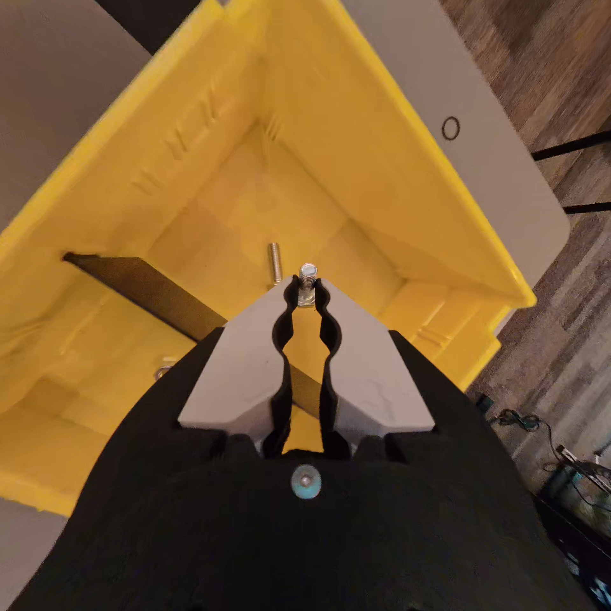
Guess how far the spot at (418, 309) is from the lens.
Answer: Somewhere near 8.5 inches.
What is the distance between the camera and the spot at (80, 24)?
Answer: About 6.0 inches.
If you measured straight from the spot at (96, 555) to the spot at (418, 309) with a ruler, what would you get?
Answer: approx 8.7 inches
